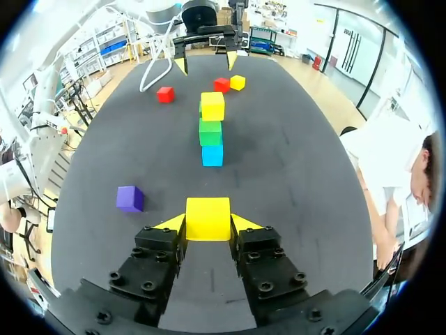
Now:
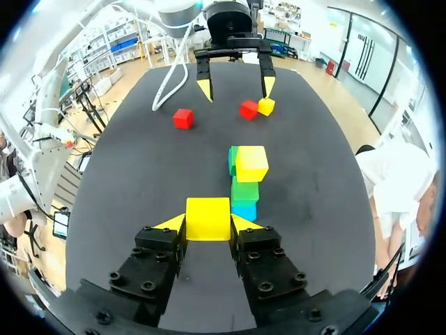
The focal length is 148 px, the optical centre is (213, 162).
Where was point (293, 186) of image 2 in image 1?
[263, 140]
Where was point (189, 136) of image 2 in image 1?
[170, 107]
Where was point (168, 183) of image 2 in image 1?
[149, 141]
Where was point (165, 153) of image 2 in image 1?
[148, 121]
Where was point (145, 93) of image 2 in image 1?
[133, 80]
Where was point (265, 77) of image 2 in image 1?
[228, 52]
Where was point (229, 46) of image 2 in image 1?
[200, 33]
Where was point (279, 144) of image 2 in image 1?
[249, 110]
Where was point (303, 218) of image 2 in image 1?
[275, 166]
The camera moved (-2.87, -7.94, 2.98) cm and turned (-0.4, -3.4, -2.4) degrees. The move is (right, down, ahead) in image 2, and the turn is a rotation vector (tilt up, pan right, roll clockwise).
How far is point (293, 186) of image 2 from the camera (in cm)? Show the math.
Match in image 1: (263, 140)
Lens distortion: too large to triangulate
Depth by eye: about 22.3 cm
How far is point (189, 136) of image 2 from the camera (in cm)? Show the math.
Match in image 1: (170, 107)
Lens distortion: too large to triangulate
Depth by eye: about 28.7 cm
